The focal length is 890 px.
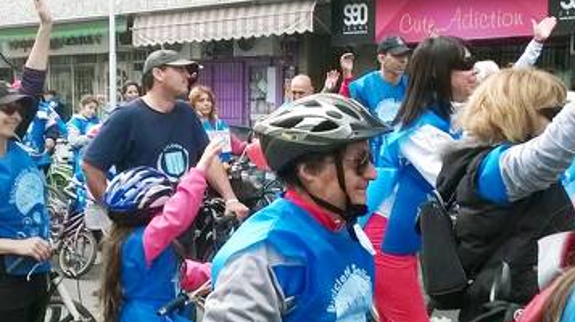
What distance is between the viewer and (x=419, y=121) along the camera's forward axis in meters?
3.94

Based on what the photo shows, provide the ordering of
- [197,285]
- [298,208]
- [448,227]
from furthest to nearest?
[197,285] → [448,227] → [298,208]

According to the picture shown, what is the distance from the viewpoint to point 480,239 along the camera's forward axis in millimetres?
3127

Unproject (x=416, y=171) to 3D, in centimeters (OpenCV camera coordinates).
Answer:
(58, 5, 406)

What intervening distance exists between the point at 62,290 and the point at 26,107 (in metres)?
0.95

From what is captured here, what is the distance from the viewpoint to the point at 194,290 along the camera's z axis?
150 inches

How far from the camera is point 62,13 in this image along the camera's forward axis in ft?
70.7

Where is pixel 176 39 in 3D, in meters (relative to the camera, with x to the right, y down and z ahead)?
(-2.29, -2.50, 18.38)

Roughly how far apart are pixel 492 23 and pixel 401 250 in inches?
413

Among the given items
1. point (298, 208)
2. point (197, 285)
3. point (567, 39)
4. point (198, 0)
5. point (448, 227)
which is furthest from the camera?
point (198, 0)

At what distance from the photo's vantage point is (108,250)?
3.77 meters

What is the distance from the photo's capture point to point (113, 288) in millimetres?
3754

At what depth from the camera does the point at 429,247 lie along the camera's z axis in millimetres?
3186

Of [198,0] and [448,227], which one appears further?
[198,0]

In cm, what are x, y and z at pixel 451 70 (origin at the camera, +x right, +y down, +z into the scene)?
(73, -41, 403)

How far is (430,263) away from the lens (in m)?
3.17

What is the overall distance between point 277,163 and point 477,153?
0.94 m

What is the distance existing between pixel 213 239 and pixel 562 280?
682cm

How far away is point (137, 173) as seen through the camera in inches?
154

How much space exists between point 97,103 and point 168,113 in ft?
37.4

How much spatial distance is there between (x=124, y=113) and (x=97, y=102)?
11732 mm

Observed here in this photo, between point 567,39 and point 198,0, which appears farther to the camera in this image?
point 198,0
